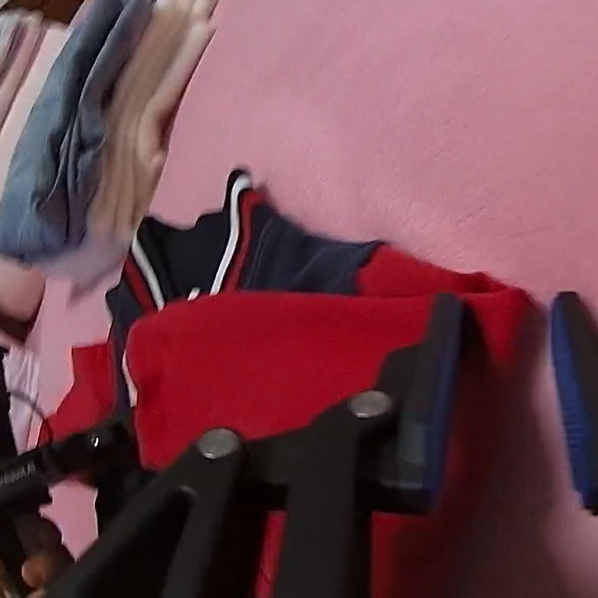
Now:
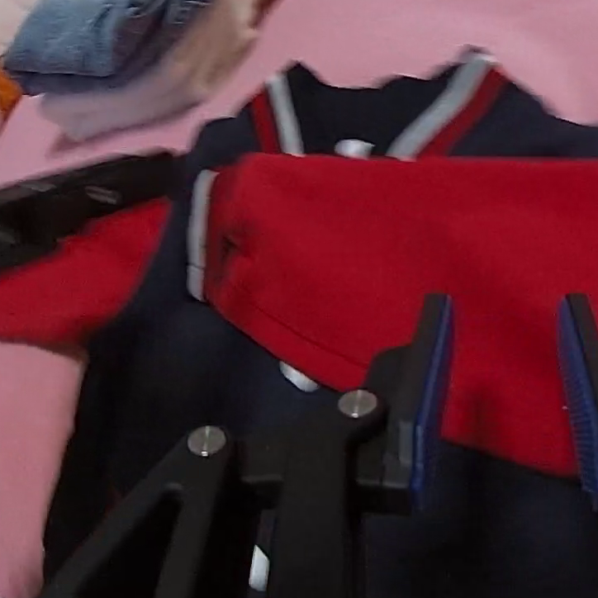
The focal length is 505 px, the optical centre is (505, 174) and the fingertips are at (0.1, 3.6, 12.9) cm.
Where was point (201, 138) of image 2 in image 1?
[110, 304]
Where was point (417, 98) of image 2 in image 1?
[222, 234]
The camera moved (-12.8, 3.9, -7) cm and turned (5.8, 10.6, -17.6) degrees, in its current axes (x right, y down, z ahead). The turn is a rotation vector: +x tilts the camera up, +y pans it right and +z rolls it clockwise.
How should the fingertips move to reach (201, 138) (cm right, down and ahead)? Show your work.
Same point in image 1: (110, 304)
Lens distortion: too large to triangulate
Depth by eye ≈ 25.1 cm
Right of the camera ≈ -17.4 cm
Down from the camera ≈ -2.1 cm
From the fingertips = (right, down, depth) - fingertips = (-17.4, -2.1, 25.1) - (0.1, 3.6, 12.9) = (-17.5, -5.7, 12.2) cm
Between the fingers? no
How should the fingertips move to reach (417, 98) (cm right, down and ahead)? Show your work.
Same point in image 1: (222, 234)
Lens distortion: too large to triangulate
Depth by eye ≈ 24.6 cm
Right of the camera = (x - centre x) · depth / focal length = (417 - 505) · 24.6 / 505 = -4.3 cm
Down from the camera = (y - centre y) · depth / focal length = (98 - 174) · 24.6 / 505 = -3.7 cm
From the fingertips = (right, down, depth) - fingertips = (-4.3, -3.7, 24.6) - (0.1, 3.6, 12.9) = (-4.4, -7.3, 11.7) cm
Between the fingers? no
